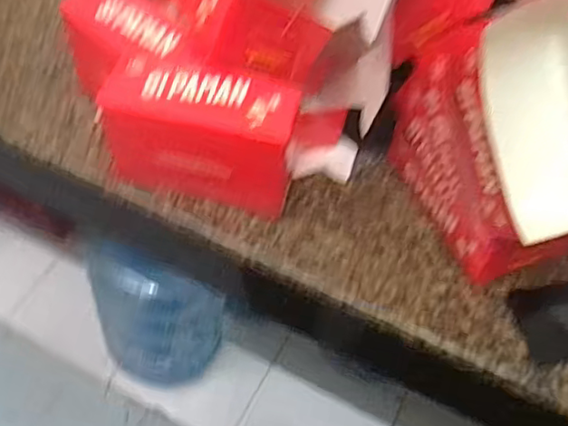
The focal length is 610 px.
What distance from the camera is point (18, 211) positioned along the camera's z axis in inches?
57.36

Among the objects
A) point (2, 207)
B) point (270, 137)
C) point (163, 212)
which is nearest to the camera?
point (270, 137)

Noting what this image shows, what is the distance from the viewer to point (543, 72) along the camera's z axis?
0.610 m

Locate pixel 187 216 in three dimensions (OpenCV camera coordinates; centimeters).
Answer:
(-10.1, 0.5, 63.1)

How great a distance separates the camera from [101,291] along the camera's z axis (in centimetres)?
126.3

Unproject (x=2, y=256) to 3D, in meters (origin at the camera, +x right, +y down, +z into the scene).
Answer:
(-0.688, 0.108, 1.448)

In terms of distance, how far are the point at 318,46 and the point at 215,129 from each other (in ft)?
0.399

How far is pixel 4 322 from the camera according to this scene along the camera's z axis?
55.27 inches

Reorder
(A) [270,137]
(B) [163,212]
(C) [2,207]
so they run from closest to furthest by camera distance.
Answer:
(A) [270,137]
(B) [163,212]
(C) [2,207]

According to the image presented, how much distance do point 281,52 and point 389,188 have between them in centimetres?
19.1

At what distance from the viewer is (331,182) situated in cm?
67.4

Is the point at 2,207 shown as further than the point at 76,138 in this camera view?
Yes

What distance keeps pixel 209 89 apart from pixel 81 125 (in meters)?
0.209

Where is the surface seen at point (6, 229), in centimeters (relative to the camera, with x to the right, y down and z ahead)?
(-67.6, 4.3, 145.5)

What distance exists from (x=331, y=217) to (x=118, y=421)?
2.940 feet

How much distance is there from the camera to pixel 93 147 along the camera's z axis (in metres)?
0.676

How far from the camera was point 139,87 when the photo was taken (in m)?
0.570

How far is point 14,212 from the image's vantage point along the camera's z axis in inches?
57.38

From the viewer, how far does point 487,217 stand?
1.805ft

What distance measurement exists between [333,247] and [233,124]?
0.158 meters

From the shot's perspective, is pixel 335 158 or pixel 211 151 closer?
pixel 211 151

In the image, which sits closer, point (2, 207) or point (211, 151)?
point (211, 151)

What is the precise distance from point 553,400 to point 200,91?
0.413 metres
